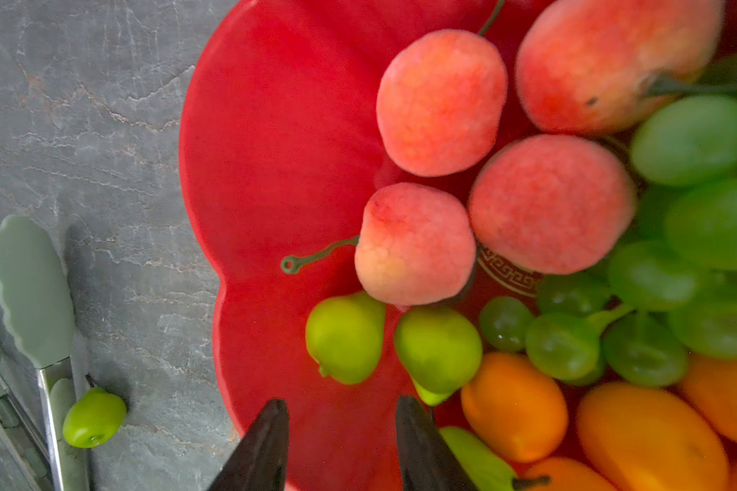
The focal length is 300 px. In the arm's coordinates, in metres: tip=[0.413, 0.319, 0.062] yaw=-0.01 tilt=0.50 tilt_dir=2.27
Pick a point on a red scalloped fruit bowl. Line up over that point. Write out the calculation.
Red scalloped fruit bowl: at (283, 164)
Going straight down, the gripper lands at: (360, 381)
Offset right in the image ≈ -0.030 m
Offset up in the image ≈ 0.077 m
Image right, in the arm's axes = (cos(yaw), sin(yaw)) = (cos(-0.01), sin(-0.01)) = (1.000, -0.010)
Image up, in the arm's axes = (-sin(yaw), cos(yaw)) = (0.010, 1.000)
Move = offset right × image right + offset up × image up = -0.030 × (1.000, -0.010) + 0.077 × (0.010, 1.000) = (-0.029, 0.077) m
Goal = tip + move = (0.413, 0.319) + (-0.029, 0.077) = (0.384, 0.396) m
Length of the move = √((-0.029)² + 0.077²) = 0.082 m
Lined up before moving (within 0.02 m)? 0.082 ≥ 0.02, so no
